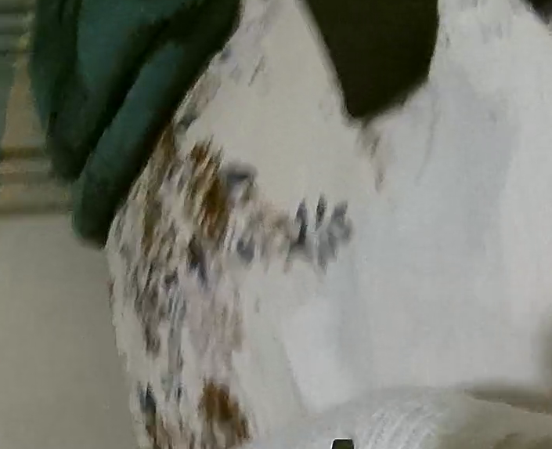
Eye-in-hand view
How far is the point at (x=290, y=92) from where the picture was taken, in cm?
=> It's about 41.8 cm away.
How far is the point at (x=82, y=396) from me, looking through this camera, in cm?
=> Close to 115.3 cm.
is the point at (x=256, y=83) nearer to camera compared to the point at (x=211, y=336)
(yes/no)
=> yes
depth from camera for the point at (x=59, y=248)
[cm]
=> That's 135.8 cm.
